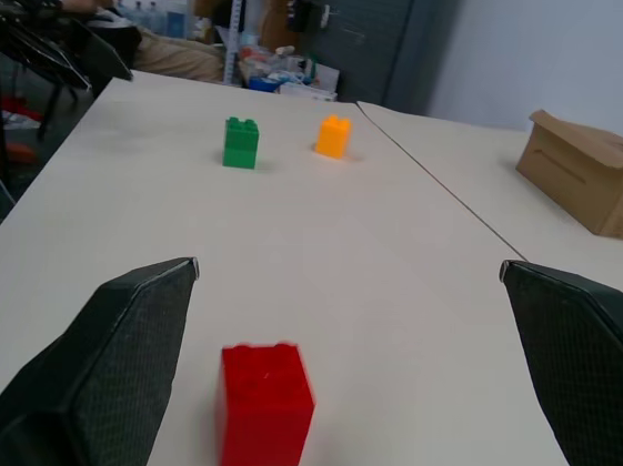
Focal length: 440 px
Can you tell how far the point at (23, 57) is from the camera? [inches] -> around 14.6 inches
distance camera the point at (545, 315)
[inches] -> around 3.2 inches
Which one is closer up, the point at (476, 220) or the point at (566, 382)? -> the point at (566, 382)
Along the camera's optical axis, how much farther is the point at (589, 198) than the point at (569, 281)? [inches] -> around 16.1 inches
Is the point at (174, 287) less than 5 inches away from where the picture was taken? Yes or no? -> yes
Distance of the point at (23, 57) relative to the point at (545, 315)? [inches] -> around 17.1 inches
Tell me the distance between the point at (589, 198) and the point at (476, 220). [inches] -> around 6.3 inches
